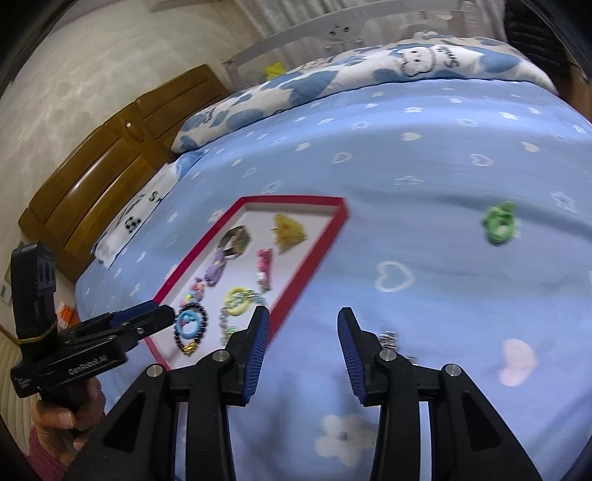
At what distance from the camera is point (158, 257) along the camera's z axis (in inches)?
18.27

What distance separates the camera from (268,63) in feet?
4.06

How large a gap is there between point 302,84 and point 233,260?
86.2 cm

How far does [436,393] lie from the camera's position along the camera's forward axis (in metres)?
0.06

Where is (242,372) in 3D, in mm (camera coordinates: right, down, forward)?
(-21, 42, 71)

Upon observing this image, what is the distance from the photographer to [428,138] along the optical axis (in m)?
0.32

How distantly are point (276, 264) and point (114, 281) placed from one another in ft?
1.93

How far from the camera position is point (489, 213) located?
17.8 centimetres

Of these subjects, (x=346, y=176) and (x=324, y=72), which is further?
(x=324, y=72)

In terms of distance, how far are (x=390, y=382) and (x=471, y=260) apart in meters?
0.18

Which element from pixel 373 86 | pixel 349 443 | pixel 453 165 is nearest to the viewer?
pixel 349 443

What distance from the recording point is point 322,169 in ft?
1.27

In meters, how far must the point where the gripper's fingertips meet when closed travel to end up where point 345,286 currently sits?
0.10

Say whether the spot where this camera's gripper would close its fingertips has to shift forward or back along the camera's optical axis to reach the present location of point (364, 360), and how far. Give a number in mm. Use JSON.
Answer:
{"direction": "back", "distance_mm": 54}

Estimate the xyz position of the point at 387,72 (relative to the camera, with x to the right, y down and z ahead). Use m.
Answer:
(0.329, -0.687, 0.612)

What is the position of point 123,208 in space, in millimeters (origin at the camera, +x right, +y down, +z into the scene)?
(-982, -251, 959)

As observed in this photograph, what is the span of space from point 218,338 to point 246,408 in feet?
0.31

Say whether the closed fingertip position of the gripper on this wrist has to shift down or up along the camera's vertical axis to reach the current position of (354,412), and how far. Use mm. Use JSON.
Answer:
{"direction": "down", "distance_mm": 81}

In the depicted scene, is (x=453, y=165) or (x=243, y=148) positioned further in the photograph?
(x=243, y=148)

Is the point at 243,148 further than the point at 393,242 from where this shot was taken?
Yes

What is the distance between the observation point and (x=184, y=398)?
0.06 meters

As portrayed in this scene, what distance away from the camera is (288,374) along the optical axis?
0.18 m

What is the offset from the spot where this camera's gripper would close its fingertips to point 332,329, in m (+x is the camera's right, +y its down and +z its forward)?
(0.027, 0.031, 0.064)

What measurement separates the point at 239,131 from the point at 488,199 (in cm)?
103.0

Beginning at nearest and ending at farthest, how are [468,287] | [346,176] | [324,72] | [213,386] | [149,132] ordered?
[213,386]
[468,287]
[346,176]
[324,72]
[149,132]

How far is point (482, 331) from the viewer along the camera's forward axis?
129 millimetres

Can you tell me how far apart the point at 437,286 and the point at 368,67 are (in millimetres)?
890
